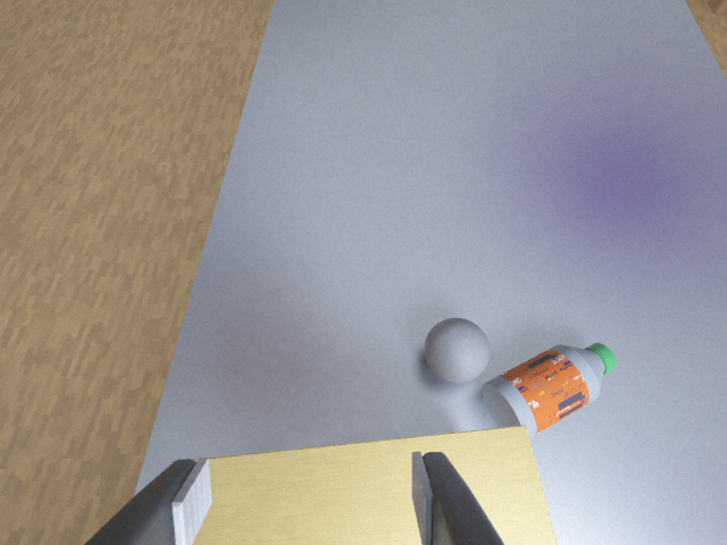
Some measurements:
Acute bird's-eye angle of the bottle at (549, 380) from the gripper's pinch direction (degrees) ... 24 degrees
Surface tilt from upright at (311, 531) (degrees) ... 90 degrees
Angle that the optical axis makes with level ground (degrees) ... 63 degrees
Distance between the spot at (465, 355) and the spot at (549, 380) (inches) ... 3 inches
